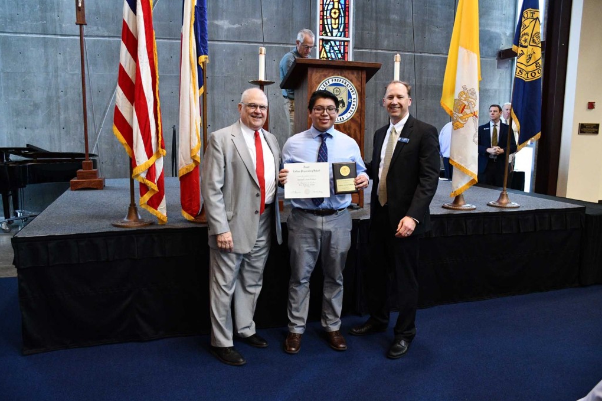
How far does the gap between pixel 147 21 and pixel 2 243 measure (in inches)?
137

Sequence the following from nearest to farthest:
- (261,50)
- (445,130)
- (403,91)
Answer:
(403,91) → (261,50) → (445,130)

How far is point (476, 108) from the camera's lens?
3.78m

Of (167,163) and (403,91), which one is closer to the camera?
(403,91)

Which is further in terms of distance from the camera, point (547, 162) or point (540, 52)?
point (547, 162)

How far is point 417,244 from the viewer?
2.53 metres

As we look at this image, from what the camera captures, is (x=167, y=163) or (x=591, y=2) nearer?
(x=591, y=2)

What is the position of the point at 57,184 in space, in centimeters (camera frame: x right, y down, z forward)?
(-388, -25, 680)

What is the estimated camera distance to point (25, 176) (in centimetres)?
509

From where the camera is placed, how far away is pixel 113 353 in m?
2.58

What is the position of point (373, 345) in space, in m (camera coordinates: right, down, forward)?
(0.46, 0.92, 2.70)

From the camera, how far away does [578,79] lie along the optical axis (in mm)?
6018

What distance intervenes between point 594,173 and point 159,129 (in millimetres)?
6254

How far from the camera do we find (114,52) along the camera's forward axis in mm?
7162

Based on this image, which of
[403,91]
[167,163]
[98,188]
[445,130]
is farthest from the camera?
[167,163]

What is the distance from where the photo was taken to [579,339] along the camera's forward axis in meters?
2.82

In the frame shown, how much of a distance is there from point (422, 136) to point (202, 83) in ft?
5.49

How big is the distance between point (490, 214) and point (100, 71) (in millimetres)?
6523

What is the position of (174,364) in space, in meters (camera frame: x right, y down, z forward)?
(-0.73, 0.95, 2.47)

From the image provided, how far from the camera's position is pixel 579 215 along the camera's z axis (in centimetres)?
374

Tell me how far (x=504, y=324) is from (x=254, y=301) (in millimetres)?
1823

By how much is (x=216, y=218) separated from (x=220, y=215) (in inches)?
1.0

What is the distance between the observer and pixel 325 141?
2.50m
